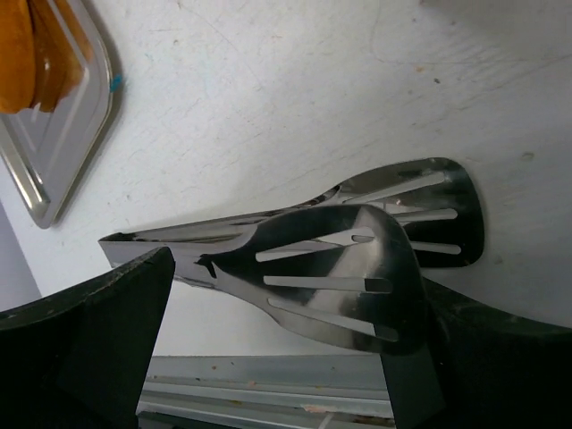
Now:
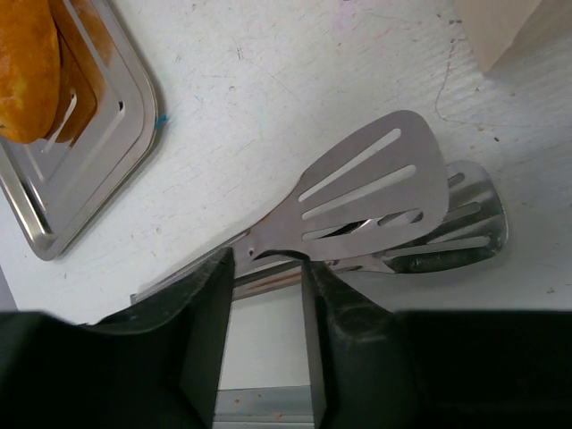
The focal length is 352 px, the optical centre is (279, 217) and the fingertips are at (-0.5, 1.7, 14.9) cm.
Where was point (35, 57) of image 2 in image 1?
[3, 23]
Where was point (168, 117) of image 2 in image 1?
[125, 78]
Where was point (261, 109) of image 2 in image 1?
[204, 63]
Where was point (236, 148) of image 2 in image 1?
[185, 108]
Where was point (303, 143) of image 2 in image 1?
[244, 99]
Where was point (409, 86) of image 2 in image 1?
[342, 22]
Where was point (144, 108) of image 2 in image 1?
[99, 69]
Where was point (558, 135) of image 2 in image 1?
[505, 71]
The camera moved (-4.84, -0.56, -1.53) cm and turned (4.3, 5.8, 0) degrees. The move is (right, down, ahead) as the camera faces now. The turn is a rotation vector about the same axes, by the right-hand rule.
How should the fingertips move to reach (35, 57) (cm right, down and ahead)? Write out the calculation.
In image 1: (3, 23)
Lens distortion: small
With the camera's turn undone = (3, 23) rotated by (-4.3, -5.8, 0) degrees = (-47, 41)
Shift in x = -47 - 35 = -82 px
Pixels from centre = -47 - 279 = -326 px
Depth = (focal length * move right - pixels from centre * move ahead) / shift = (352 * (-4.84) - (-326) * (-1.53)) / (-82) = (-1703.68 - 498.78) / (-82) = -2202.46 / (-82) = 26.9 cm
Right of the camera ~ -18.9 cm
Down from the camera ~ -12.4 cm
Offset = (right, down, depth) - fingertips = (-18.9, -12.4, 26.9) - (-0.5, 1.7, 14.9) = (-18.4, -14.1, 12.0) cm
Would the fingertips close on that exact spot? no
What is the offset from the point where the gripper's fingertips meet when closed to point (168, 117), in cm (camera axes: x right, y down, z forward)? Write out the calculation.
In image 1: (125, 78)
Lens distortion: small
With the camera's turn undone = (125, 78) rotated by (-4.3, -5.8, 0) degrees = (85, 102)
Shift in x = 85 - 168 = -83 px
Pixels from centre = 85 - 279 = -194 px
Depth = (focal length * move right - pixels from centre * move ahead) / shift = (352 * (-4.84) - (-194) * (-1.53)) / (-83) = (-1703.68 - 296.82) / (-83) = -2000.5 / (-83) = 24.1 cm
Right of the camera = (x - centre x) * depth / focal length = (168 - 279) * 24.1 / 352 = -7.6 cm
Down from the camera = (y - centre y) * depth / focal length = (117 - 217) * 24.1 / 352 = -6.8 cm
Offset = (right, down, depth) - fingertips = (-7.6, -6.8, 24.1) - (-0.5, 1.7, 14.9) = (-7.1, -8.5, 9.2) cm
Would the fingertips close on that exact spot? no
